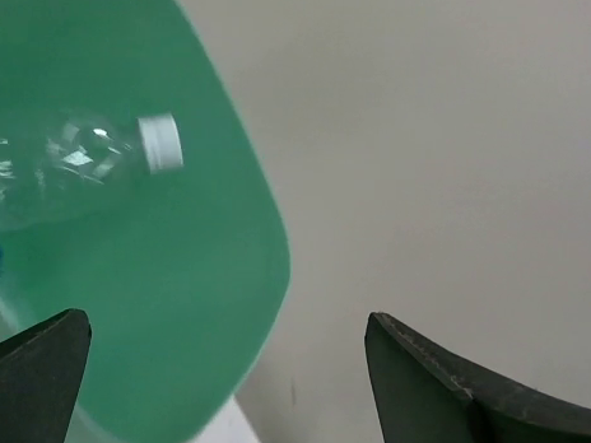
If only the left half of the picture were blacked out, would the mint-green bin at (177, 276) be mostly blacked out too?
yes

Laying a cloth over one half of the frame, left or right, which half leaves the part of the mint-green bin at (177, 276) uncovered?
right

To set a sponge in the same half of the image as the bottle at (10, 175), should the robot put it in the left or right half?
left

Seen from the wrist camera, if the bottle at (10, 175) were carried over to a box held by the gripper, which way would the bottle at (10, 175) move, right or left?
right

